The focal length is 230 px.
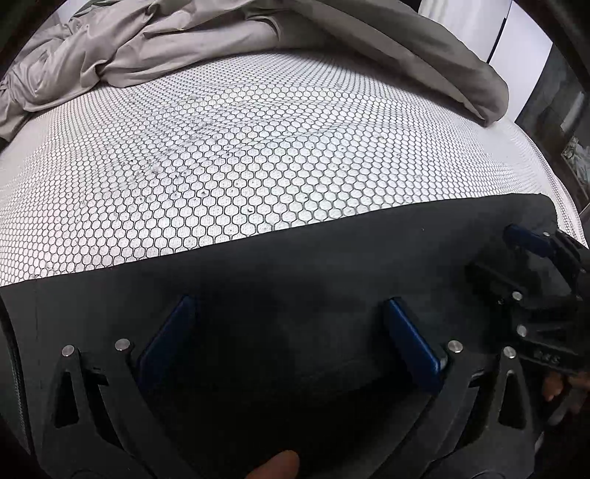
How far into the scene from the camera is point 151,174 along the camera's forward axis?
0.16m

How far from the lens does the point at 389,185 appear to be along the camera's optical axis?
176 millimetres

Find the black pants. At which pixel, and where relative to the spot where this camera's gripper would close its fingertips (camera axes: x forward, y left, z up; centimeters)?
(295, 280), offset (-1.0, -0.4, 1.1)

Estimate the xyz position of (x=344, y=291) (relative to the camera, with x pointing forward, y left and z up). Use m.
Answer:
(0.118, -0.030, -0.030)

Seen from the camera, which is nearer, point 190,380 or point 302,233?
point 190,380

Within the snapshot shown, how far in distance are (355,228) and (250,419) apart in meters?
0.12

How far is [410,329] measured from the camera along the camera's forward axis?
8.1 cm

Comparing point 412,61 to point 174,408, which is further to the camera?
point 412,61

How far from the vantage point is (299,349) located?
0.10 m

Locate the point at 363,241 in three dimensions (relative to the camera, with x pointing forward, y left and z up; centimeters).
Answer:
(13.6, -4.6, -0.3)

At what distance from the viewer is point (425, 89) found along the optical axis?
0.32 m

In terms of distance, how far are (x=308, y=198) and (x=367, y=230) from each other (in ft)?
0.16

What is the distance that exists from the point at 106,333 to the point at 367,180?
0.22 metres

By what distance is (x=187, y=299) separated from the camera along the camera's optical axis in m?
0.10

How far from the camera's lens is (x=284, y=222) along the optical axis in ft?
0.49

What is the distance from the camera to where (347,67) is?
324mm

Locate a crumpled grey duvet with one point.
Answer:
[332,41]

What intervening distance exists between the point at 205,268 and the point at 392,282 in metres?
0.11

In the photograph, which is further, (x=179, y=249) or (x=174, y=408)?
(x=179, y=249)

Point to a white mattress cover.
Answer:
(258, 155)
